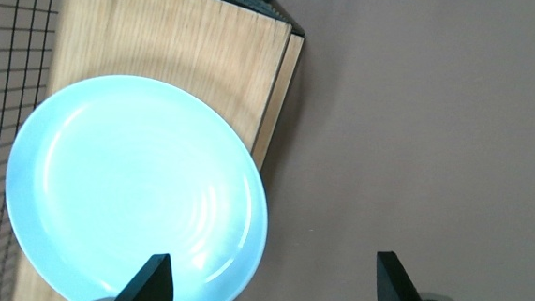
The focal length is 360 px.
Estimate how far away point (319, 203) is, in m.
0.427
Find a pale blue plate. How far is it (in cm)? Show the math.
Location: (126, 171)
Opposite edges: (8, 166), (266, 229)
Size in the image = √((266 - 8)² + (229 - 166)²) = 266 px
Real size ≈ 18.4 cm
Distance from the camera = focal length × real size / size in the image = 360 × 18.4 / 266 = 24.9 cm
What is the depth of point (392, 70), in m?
0.389
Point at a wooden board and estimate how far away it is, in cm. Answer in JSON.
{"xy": [128, 22], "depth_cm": 24.1}
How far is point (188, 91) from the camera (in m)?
0.249
